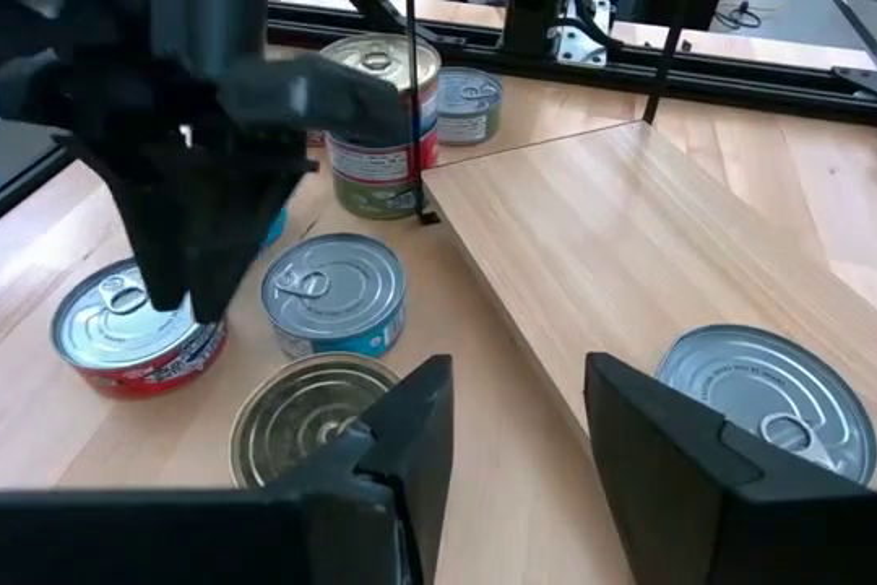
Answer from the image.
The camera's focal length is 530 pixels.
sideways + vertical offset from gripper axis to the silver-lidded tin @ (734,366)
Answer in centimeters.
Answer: 10.9 cm to the right, 5.4 cm down
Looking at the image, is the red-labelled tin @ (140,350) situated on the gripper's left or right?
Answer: left
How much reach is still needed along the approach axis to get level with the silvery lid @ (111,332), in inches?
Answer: 6.6 in
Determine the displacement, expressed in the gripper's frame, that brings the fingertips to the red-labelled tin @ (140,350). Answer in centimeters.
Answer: 18.2 cm to the left, 7.3 cm down, 15.7 cm forward
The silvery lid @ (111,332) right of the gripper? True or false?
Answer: false
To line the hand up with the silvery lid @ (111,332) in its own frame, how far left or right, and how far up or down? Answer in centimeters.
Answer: 20.4 cm to the left, 6.8 cm down
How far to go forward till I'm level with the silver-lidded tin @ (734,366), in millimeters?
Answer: 106 mm
